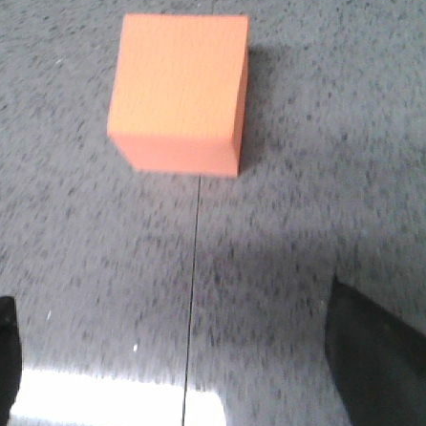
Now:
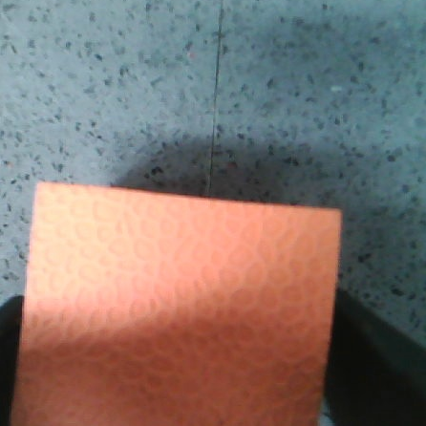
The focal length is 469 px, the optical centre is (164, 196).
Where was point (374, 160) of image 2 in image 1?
[296, 54]
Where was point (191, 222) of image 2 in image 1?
[185, 30]
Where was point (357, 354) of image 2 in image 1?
on the gripper
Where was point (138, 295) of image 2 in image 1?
[163, 58]
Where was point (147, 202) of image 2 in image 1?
[167, 24]
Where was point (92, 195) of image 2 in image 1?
[145, 22]
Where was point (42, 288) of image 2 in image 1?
[124, 57]
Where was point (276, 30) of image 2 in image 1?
out of view
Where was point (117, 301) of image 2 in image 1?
[154, 60]
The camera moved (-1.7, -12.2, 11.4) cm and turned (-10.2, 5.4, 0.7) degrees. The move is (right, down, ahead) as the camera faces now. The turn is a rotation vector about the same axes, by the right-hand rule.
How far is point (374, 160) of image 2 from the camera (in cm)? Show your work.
In image 1: (296, 54)
Lens distortion: small
With the camera's turn undone = (296, 54) rotated by (10.2, -5.4, -0.7) degrees = (255, -40)
Shift in y = -40 - 160 = -200 px
Pixels from centre = -40 - 196 = -236 px
Depth = (focal length * move down - pixels from centre * move ahead) / shift = (469 * (-12.2) - (-236) * 11.4) / (-200) = (-5721.8 - (-2690.4)) / (-200) = -3031.4 / (-200) = 15.2 cm
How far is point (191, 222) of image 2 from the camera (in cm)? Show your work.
In image 1: (185, 30)
Lens distortion: small
With the camera's turn undone = (185, 30) rotated by (10.2, -5.4, -0.7) degrees = (138, -72)
Shift in y = -72 - 222 = -294 px
Pixels from centre = -72 - 196 = -268 px
Depth = (focal length * move down - pixels from centre * move ahead) / shift = (469 * (-12.2) - (-268) * 11.4) / (-294) = (-5721.8 - (-3055.2)) / (-294) = -2666.6 / (-294) = 9.1 cm
